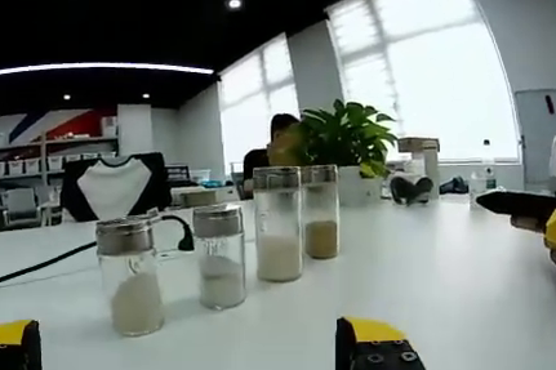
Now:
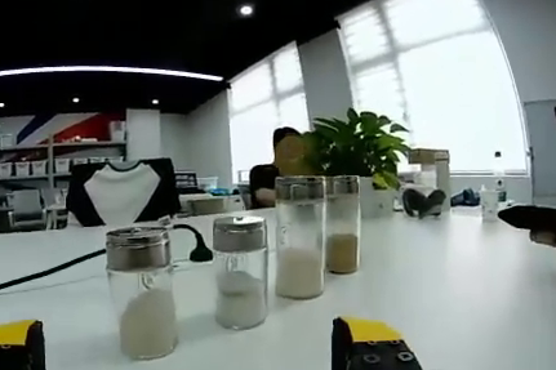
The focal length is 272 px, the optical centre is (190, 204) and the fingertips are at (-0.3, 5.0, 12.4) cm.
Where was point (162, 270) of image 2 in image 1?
[147, 254]
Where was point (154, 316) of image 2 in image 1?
[142, 301]
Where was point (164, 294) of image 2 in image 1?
[150, 278]
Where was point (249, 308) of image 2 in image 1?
[229, 289]
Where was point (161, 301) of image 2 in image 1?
[148, 285]
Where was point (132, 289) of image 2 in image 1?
[121, 273]
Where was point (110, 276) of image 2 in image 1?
[100, 262]
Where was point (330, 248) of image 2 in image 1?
[309, 234]
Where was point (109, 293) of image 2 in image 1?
[100, 281]
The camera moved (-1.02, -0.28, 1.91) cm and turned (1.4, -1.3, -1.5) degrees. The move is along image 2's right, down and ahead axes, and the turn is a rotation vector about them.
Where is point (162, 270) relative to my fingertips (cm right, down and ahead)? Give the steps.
Same point in image 1: (147, 254)
Lens distortion: too large to triangulate
Depth ≈ 16.7 cm
Right of the camera = (x − centre x) × depth / focal length = (162 − 190) × 16.7 / 272 = -1.7 cm
Down from the camera = (y − centre y) × depth / focal length = (270 − 204) × 16.7 / 272 = 4.1 cm
From the fingertips = (right, down, depth) − fingertips = (-1.7, 4.1, 16.7) − (-0.3, 5.0, 12.4) = (-1.4, -0.9, 4.3) cm
Between the fingers? no
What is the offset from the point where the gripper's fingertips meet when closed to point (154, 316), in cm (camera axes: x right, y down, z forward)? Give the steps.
Same point in image 1: (142, 301)
Lens distortion: too large to triangulate
Depth ≈ 16.5 cm
Right of the camera ≈ -2.4 cm
Down from the camera ≈ 7.3 cm
From the fingertips = (right, down, depth) − fingertips = (-2.4, 7.3, 16.5) − (-0.3, 5.0, 12.4) = (-2.1, 2.3, 4.1) cm
Between the fingers? no
